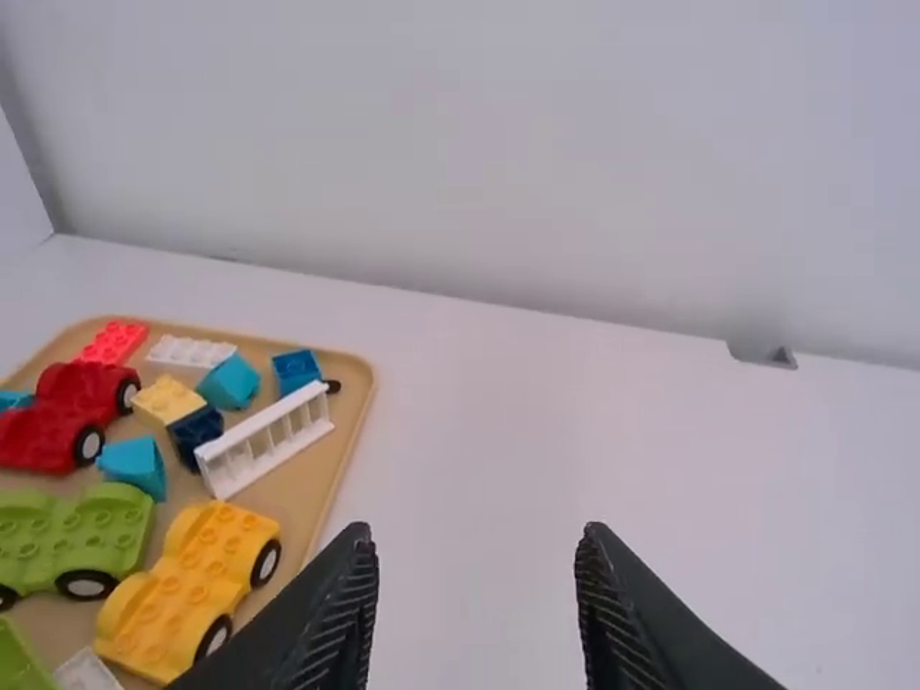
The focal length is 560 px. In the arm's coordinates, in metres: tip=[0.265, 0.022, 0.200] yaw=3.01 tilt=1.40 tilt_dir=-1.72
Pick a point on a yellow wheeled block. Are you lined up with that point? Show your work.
Yellow wheeled block: pixel (187, 587)
Spot straight below the gripper: below the image
Gap right in the image ≈ -0.135 m
Gap up in the image ≈ 0.111 m
Image right, in the arm's axes = (cos(yaw), sin(yaw)) = (cos(3.01), sin(3.01)) = (-0.991, 0.131)
Image up, in the arm's axes = (-sin(yaw), cos(yaw)) = (-0.131, -0.991)
Move = gap right · image right + gap up · image up = -0.135 · (-0.991, 0.131) + 0.111 · (-0.131, -0.991) = (0.119, -0.128) m
Goal = tip + move = (0.265, 0.022) + (0.119, -0.128) = (0.384, -0.106) m
Distance to move = √(0.119² + (-0.128)²) = 0.175 m
Lined up (within 0.02 m)? 0.175 ≥ 0.02, so no
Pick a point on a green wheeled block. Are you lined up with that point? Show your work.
Green wheeled block: pixel (89, 535)
Spot straight below the gripper: below the image
Gap right in the image ≈ -0.201 m
Gap up in the image ≈ 0.138 m
Image right, in the arm's axes = (cos(yaw), sin(yaw)) = (cos(3.01), sin(3.01)) = (-0.991, 0.131)
Image up, in the arm's axes = (-sin(yaw), cos(yaw)) = (-0.131, -0.991)
Move = gap right · image right + gap up · image up = -0.201 · (-0.991, 0.131) + 0.138 · (-0.131, -0.991) = (0.181, -0.163) m
Goal = tip + move = (0.265, 0.022) + (0.181, -0.163) = (0.446, -0.141) m
Distance to move = √(0.181² + (-0.163)²) = 0.244 m
Lined up (within 0.02 m)? 0.244 ≥ 0.02, so no
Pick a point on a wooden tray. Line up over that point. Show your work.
Wooden tray: pixel (309, 480)
Spot straight below the gripper: below the image
Gap right in the image ≈ -0.092 m
Gap up in the image ≈ 0.205 m
Image right, in the arm's axes = (cos(yaw), sin(yaw)) = (cos(3.01), sin(3.01)) = (-0.991, 0.131)
Image up, in the arm's axes = (-sin(yaw), cos(yaw)) = (-0.131, -0.991)
Move = gap right · image right + gap up · image up = -0.092 · (-0.991, 0.131) + 0.205 · (-0.131, -0.991) = (0.064, -0.215) m
Goal = tip + move = (0.265, 0.022) + (0.064, -0.215) = (0.329, -0.193) m
Distance to move = √(0.064² + (-0.215)²) = 0.224 m
Lined up already (within 0.02 m)? 0.224 ≥ 0.02, so no
